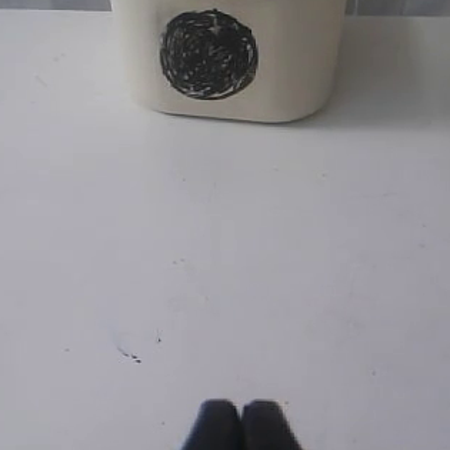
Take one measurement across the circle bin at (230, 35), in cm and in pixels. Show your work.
Physical size ≈ 14.8 cm
Opposite edges: (120, 37), (339, 37)
Size in pixels = 339 - 120 = 219 px
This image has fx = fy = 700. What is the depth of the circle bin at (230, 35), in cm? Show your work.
Depth = focal length * physical size / size in pixels = 700 * 14.8 / 219 = 47.3 cm
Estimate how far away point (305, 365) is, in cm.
32.5
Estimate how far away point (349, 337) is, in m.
0.341
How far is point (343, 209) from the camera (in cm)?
42.8
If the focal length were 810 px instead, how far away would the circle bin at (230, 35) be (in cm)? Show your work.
Depth = focal length * physical size / size in pixels = 810 * 14.8 / 219 = 54.7 cm
